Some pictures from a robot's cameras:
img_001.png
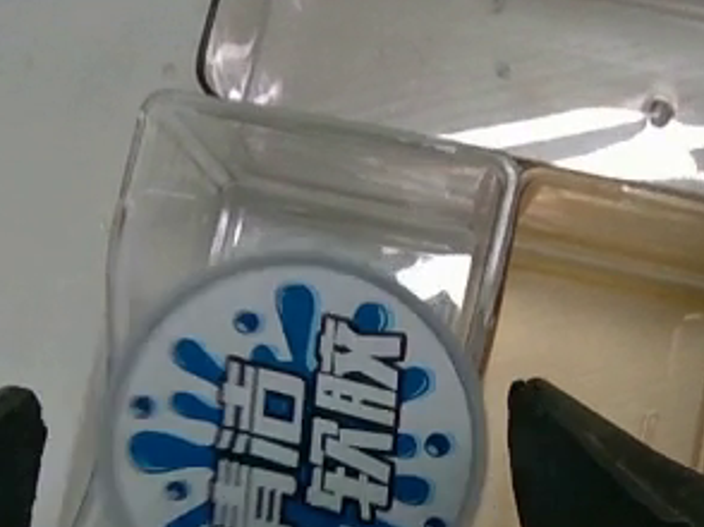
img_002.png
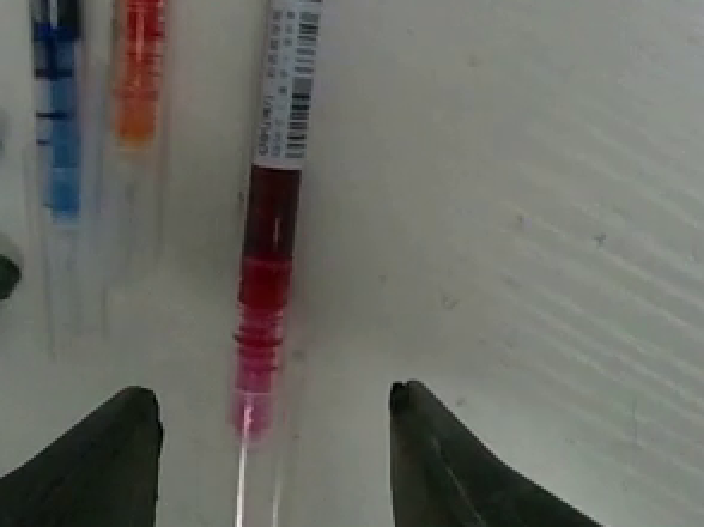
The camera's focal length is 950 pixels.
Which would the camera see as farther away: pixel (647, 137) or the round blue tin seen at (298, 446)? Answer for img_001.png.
My answer is pixel (647, 137).
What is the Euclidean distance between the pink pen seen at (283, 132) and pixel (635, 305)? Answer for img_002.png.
Somewhere around 0.070 meters.
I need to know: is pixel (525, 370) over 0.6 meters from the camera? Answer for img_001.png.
No
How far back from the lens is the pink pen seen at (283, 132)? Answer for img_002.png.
The depth is 0.173 meters.
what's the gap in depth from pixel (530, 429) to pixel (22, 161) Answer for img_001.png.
Roughly 0.124 meters farther from the camera.
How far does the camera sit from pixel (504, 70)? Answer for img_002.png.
0.167 meters or so.
